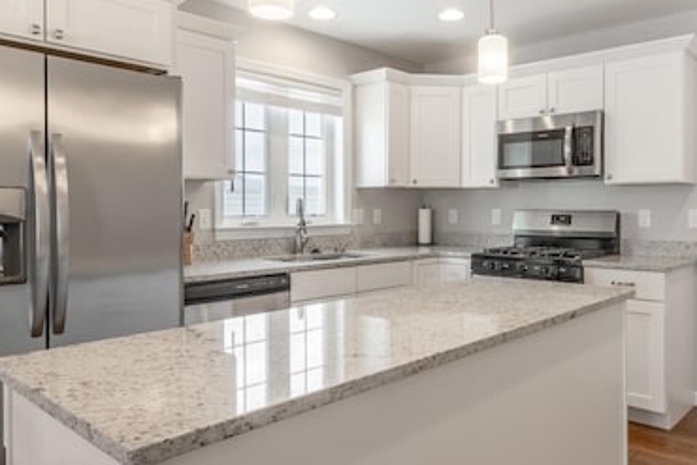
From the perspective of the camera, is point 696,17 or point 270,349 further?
point 696,17

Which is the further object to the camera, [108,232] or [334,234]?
[334,234]

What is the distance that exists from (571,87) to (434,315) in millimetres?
2689

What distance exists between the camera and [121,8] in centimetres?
258

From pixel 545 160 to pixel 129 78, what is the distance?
2608mm

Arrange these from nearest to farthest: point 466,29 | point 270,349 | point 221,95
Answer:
point 270,349
point 221,95
point 466,29

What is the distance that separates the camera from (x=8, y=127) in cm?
215

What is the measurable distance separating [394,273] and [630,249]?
157 centimetres

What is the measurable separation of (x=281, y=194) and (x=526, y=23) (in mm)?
1978

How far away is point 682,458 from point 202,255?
9.09 ft

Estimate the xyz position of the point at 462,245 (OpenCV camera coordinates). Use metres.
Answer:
(0.92, 0.11, 4.79)

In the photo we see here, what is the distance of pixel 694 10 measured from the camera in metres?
3.55

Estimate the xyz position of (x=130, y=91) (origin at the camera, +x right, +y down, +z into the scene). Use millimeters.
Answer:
(-829, -544, 2426)

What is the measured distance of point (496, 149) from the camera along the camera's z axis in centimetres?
421

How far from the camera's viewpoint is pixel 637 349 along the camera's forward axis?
10.7ft

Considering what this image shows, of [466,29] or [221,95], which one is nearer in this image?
[221,95]

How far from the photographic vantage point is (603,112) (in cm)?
367

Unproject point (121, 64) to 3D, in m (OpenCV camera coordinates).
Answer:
(-0.96, -0.71, 2.69)

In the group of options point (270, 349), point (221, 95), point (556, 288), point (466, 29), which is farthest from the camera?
point (466, 29)

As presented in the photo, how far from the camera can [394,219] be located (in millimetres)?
4865

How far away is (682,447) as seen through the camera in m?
2.97

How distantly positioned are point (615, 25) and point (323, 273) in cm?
253

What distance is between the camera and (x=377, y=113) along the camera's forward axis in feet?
14.3
